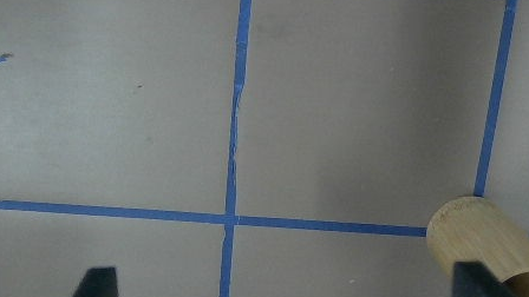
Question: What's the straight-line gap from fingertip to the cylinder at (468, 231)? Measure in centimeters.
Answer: Estimated at 37.5 centimetres.

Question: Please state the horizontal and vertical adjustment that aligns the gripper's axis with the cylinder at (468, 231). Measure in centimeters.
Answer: It's 18.5 centimetres right and 11.0 centimetres down.

